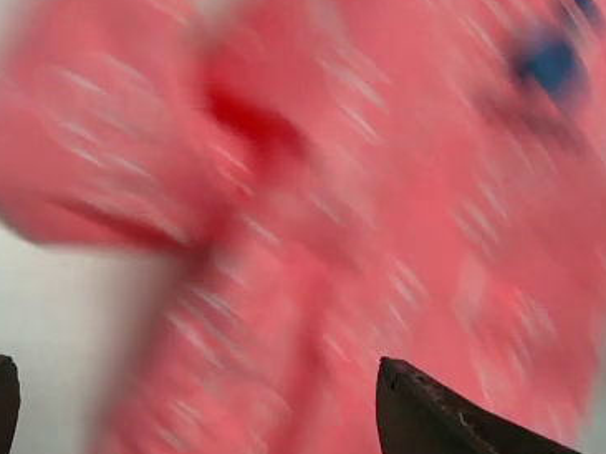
Tell me which of the point at 580,241 and the point at 88,48 is more distant from the lens. The farther one is the point at 580,241.
What's the range from the camera to the point at 593,202? A rough figure will do. 45cm from the camera.
Kindly provide the distance between the point at 262,72 and the point at 593,202. A rough figure will do. They're about 24cm apart.
